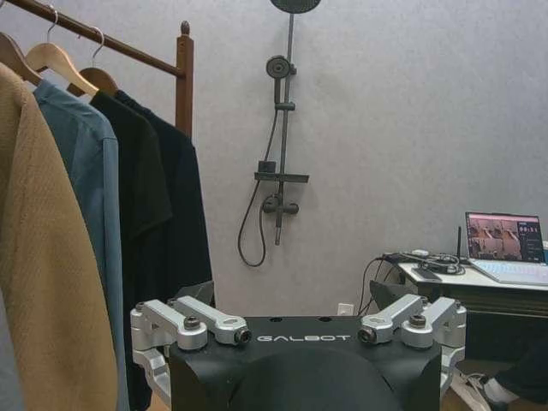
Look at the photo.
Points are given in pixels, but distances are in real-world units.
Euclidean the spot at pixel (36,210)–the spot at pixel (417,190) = 1.73 m
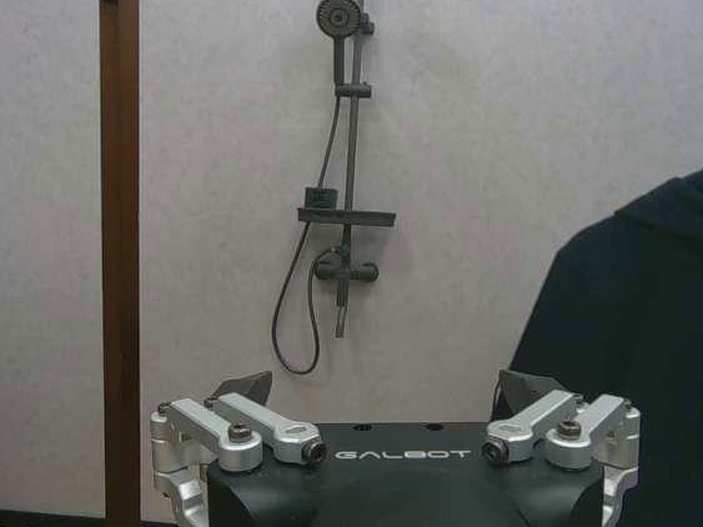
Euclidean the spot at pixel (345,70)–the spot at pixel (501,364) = 1.01 m
